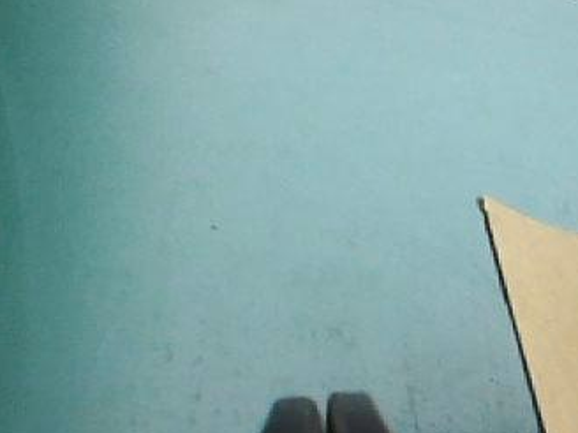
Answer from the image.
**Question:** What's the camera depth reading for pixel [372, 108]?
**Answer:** 48.9 centimeters

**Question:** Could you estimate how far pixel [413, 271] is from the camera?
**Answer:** 42.5 centimeters

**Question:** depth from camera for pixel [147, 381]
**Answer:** 34.7 centimeters

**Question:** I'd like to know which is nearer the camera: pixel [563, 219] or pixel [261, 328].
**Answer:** Pixel [261, 328]

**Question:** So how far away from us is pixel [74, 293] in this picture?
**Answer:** 36.2 centimeters

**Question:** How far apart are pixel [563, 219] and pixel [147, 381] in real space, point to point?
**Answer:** 25.6 centimeters

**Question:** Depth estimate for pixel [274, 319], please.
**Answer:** 38.3 centimeters

